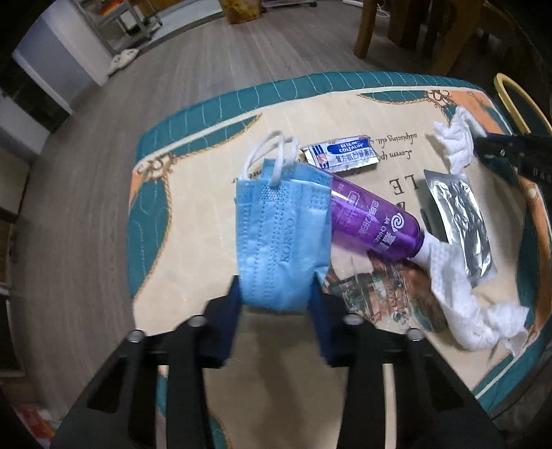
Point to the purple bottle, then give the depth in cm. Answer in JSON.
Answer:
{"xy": [374, 223], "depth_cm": 11.0}

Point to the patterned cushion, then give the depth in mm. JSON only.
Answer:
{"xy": [193, 114], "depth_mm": 182}

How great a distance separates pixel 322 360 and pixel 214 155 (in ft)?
0.585

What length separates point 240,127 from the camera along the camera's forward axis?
0.172 m

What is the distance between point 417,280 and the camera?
0.123 metres

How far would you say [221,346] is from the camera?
0.067 m

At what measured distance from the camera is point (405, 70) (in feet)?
1.522

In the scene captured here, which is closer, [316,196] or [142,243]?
[316,196]

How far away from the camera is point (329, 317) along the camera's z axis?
7.7 centimetres

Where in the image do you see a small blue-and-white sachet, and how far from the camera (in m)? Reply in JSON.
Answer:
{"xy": [340, 154], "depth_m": 0.142}

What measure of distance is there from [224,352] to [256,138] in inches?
6.21

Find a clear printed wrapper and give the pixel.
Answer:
(383, 294)

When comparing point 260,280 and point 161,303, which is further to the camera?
point 161,303

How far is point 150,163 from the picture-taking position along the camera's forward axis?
7.03 inches

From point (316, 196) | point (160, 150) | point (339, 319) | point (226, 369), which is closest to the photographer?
point (339, 319)

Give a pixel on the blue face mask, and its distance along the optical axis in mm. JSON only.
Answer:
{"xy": [281, 235], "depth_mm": 101}

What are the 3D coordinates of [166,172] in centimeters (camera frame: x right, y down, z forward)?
(-10.2, -5.1, 17.3)

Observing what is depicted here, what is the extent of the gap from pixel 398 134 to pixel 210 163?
0.549 ft

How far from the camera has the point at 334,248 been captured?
0.451 ft

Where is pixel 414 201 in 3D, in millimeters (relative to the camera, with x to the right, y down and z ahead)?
(105, -21, 138)

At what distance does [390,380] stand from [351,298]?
2.83 inches

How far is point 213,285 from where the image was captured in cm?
14.0
